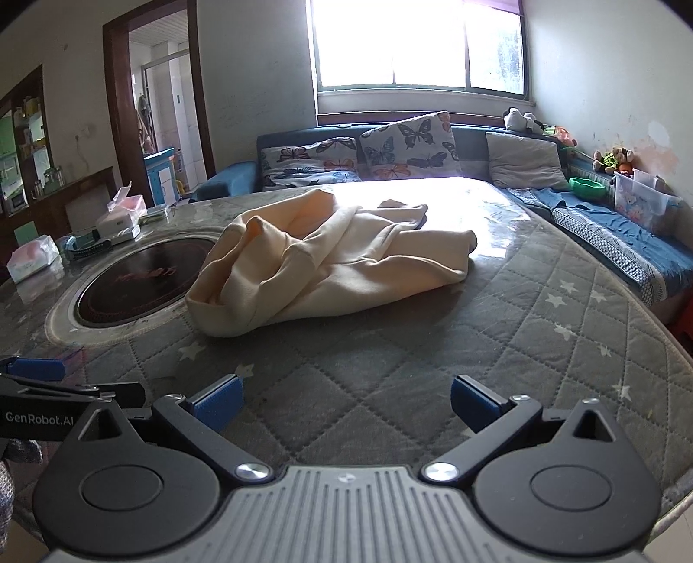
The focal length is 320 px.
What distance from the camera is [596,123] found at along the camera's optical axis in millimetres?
1590

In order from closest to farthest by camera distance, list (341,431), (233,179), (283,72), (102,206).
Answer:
(341,431) < (233,179) < (283,72) < (102,206)

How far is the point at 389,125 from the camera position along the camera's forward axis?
1.80m

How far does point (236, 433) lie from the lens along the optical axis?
0.610 ft

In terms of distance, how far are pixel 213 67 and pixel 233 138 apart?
583mm

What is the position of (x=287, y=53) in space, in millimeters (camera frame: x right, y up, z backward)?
(-405, 1674, -1669)

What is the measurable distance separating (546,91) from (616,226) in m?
1.81

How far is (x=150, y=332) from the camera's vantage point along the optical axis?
10.89 inches

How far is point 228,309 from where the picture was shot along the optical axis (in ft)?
0.81

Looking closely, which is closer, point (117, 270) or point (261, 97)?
point (117, 270)

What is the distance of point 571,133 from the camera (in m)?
1.92

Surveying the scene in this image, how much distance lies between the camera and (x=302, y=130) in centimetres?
193.4

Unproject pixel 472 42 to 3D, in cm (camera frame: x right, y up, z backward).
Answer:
(116.3, 242.7, -211.3)

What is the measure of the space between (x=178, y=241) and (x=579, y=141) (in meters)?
2.81

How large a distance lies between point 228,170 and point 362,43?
5.898 feet

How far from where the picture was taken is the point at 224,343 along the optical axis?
260 millimetres

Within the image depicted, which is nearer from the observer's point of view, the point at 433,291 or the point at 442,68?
the point at 433,291

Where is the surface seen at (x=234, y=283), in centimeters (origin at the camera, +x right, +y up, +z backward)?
(-8.9, 1.5, -24.4)

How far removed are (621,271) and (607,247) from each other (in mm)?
154

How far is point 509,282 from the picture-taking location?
294 mm

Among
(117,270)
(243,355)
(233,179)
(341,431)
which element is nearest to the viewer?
(341,431)

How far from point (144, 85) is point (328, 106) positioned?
2.76m
